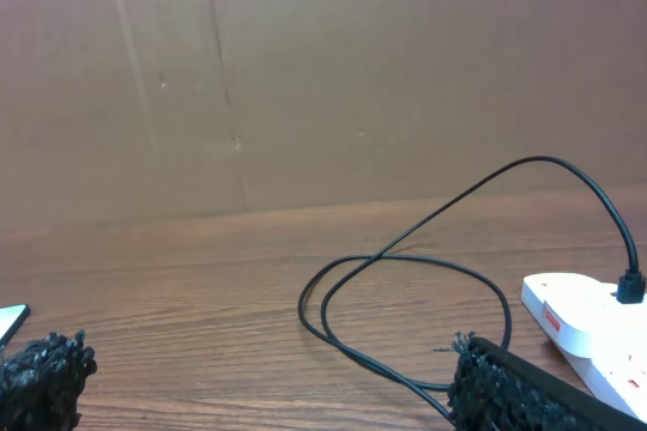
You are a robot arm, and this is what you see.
From the end effector fingertips to the connector it is 29.5 cm.
Lining my fingers up with the power strip takes a sideways move of 21.9 cm to the right.
In the pointing direction, the distance still to close between the jaws and the power strip is 13.1 cm.
